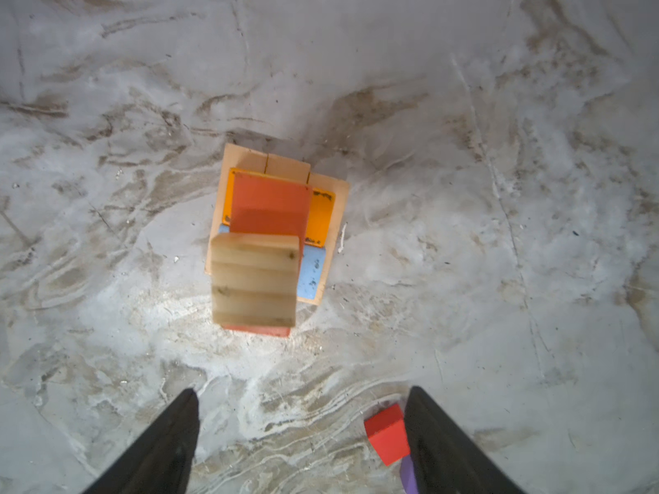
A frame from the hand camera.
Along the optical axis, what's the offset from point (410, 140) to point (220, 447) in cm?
3.6 centimetres.

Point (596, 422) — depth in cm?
24.7 centimetres.

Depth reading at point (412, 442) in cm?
9.3 centimetres.

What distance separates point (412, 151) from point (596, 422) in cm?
25.8 centimetres.

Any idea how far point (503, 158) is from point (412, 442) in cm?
16.7 centimetres.

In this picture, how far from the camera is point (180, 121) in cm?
15.7 centimetres.

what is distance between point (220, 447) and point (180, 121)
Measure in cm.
22.5 centimetres.

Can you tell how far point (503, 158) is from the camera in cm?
18.6 centimetres.

